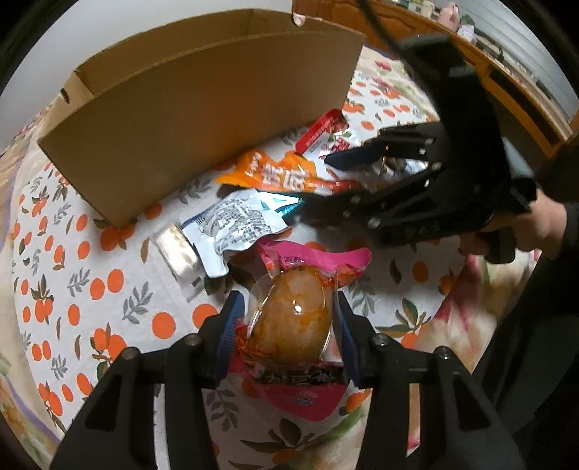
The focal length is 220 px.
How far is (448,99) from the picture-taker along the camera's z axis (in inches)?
2.65

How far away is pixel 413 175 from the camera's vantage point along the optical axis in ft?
0.41

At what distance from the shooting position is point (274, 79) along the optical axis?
0.504 ft

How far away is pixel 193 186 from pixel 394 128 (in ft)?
0.67

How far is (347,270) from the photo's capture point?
0.12 metres

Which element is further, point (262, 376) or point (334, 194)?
point (334, 194)

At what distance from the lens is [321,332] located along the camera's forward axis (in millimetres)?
91

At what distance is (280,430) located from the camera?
0.12m

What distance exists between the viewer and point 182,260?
0.15 metres

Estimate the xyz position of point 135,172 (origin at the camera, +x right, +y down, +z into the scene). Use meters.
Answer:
(-0.119, -0.053, 0.138)

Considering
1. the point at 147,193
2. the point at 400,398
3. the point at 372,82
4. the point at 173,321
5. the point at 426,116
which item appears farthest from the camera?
the point at 372,82

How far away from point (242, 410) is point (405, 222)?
0.17 m

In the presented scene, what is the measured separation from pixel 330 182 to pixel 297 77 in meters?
0.11

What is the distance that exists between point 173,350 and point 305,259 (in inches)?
3.19

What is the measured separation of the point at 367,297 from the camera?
0.17 meters

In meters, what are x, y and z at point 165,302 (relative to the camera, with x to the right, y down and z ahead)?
(-0.095, 0.048, 0.150)

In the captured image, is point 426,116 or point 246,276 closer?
point 246,276

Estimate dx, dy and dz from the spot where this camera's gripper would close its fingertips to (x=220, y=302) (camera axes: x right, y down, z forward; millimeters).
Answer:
(-49, 11, 25)

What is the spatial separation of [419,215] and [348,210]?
5.3cm

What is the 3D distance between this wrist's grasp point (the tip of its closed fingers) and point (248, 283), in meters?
0.04

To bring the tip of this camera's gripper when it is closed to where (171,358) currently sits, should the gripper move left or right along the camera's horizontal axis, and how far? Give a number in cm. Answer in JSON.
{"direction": "left", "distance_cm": 4.1}

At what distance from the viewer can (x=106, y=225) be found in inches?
6.63

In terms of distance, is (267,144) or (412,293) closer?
(412,293)

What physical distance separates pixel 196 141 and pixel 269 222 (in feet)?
0.30

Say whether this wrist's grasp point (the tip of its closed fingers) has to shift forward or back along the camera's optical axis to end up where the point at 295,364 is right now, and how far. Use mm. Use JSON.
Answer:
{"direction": "back", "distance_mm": 43}

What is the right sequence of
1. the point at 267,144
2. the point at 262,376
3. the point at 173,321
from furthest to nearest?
1. the point at 267,144
2. the point at 173,321
3. the point at 262,376

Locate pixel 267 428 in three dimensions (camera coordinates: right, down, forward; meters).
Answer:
(-0.014, 0.137, 0.118)
